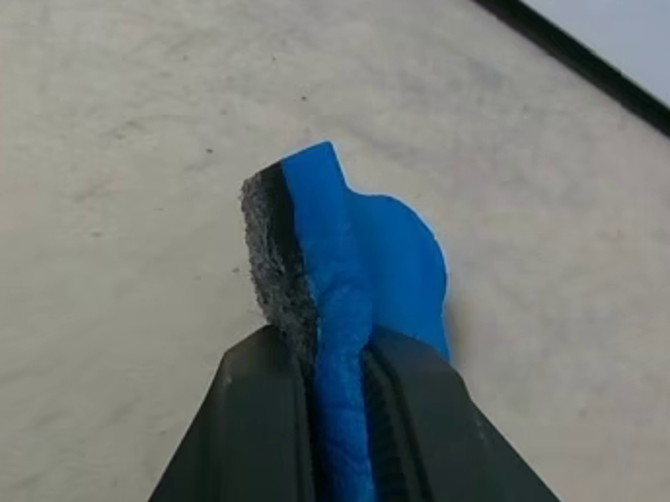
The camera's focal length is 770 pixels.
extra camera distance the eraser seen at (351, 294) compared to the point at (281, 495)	0.027 m
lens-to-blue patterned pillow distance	blue patterned pillow not visible
